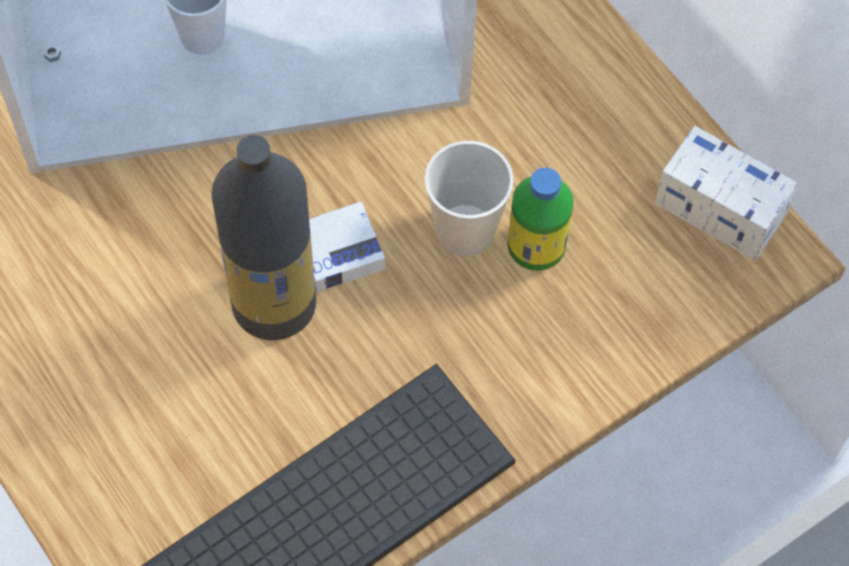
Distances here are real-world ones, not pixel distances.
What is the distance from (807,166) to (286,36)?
2.345 feet

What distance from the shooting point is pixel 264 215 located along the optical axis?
1.712 metres

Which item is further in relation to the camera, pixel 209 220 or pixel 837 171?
pixel 837 171

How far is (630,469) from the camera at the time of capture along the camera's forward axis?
279.0cm

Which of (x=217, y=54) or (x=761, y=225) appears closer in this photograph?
(x=761, y=225)

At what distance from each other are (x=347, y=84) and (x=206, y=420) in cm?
41.1

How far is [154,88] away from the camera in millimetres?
2049

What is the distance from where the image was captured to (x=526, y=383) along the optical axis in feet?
6.281

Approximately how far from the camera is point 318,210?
1.999m

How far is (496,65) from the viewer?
2.082 m

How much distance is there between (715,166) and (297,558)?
586 millimetres

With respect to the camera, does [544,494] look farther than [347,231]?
Yes

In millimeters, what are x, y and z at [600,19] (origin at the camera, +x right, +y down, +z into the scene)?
(197, -295, 2111)

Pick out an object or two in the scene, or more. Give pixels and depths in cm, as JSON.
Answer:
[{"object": "cup", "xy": [468, 192], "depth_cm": 198.0}, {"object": "bottle", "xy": [265, 240], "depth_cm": 173.6}]

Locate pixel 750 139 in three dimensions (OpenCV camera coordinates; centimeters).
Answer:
(42.7, -18.8, 247.9)

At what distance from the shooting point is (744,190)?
1935 millimetres

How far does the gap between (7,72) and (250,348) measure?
0.365 metres

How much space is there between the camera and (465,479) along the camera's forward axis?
1.850 meters
